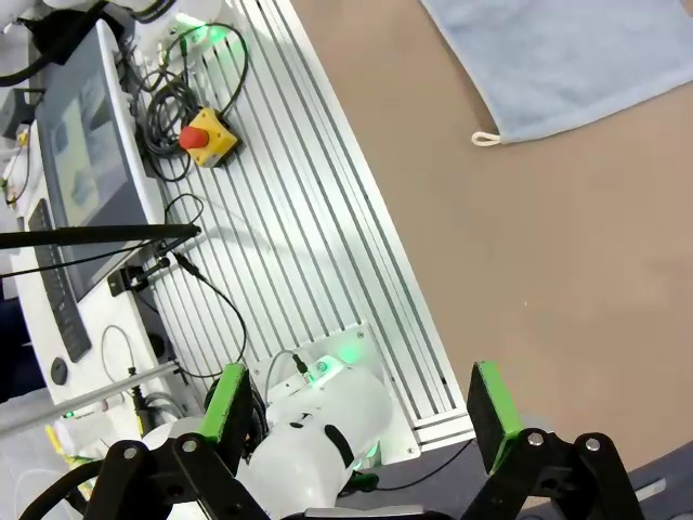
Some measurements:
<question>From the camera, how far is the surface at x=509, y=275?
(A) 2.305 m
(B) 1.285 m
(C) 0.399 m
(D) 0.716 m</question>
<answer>C</answer>
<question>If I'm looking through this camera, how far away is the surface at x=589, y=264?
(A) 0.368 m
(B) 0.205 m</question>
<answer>A</answer>
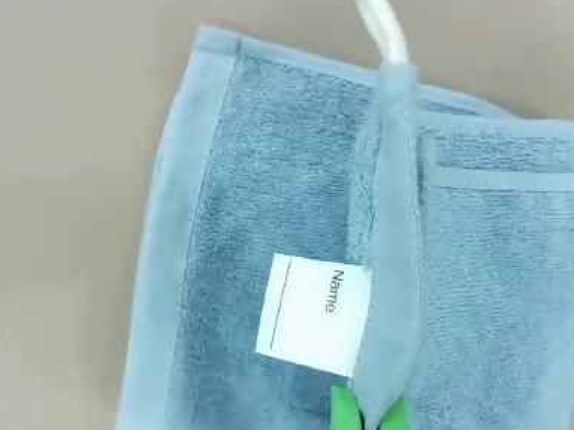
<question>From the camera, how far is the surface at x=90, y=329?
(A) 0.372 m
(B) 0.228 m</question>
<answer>B</answer>
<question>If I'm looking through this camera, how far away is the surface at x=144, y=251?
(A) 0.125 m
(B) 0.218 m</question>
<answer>B</answer>
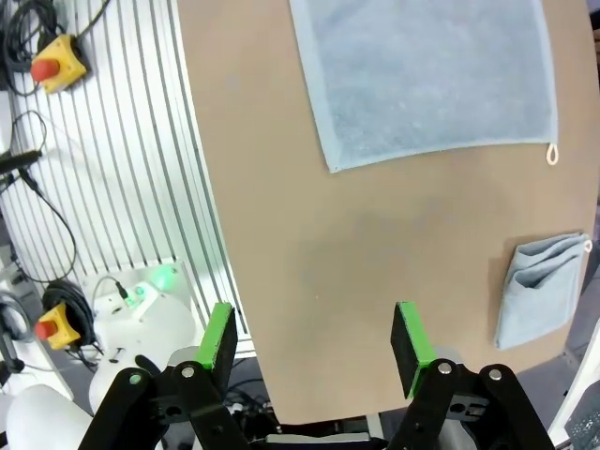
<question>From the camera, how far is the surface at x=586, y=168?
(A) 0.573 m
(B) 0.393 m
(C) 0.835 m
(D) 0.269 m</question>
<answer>B</answer>
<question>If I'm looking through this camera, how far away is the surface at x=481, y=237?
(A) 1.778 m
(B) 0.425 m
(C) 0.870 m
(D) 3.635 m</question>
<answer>B</answer>
